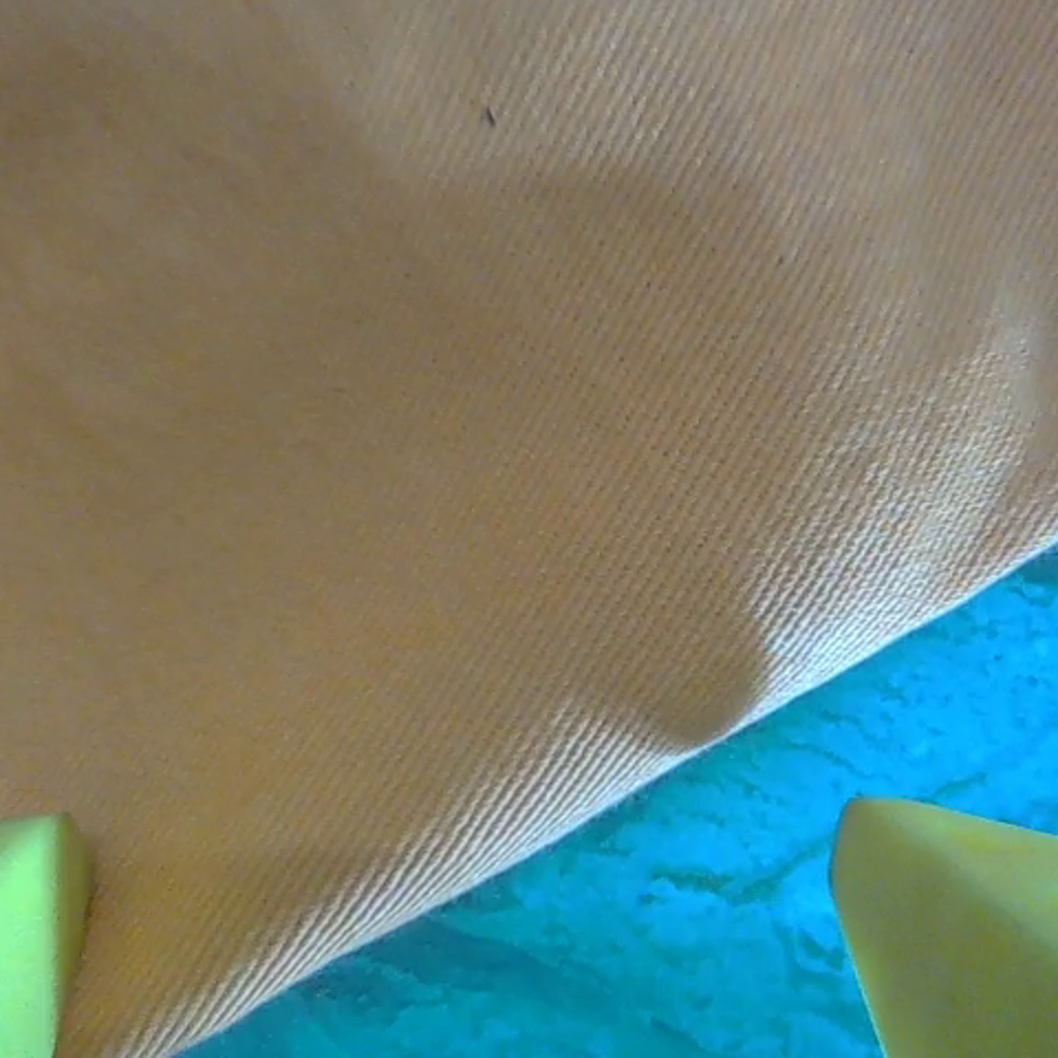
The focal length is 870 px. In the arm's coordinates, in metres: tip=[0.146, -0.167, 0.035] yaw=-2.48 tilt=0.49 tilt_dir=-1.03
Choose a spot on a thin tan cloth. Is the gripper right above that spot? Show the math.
Thin tan cloth: pixel (309, 435)
Going straight down, the gripper lands at: (452, 855)
Offset right in the picture ≈ -0.017 m
Offset up in the picture ≈ 0.048 m
Picture right, in the arm's axes = (cos(yaw), sin(yaw)) = (cos(-2.48), sin(-2.48)) = (-0.789, -0.614)
Picture up, in the arm's axes = (-sin(yaw), cos(yaw)) = (0.614, -0.789)
Move = offset right × picture right + offset up × picture up = -0.017 × (-0.789, -0.614) + 0.048 × (0.614, -0.789) = (0.043, -0.027) m
Target = tip + move = (0.146, -0.167) + (0.043, -0.027) = (0.189, -0.194) m
Length of the move = √(0.043² + (-0.027)²) = 0.051 m
Lined up (within 0.02 m)? 0.051 ≥ 0.02, so no
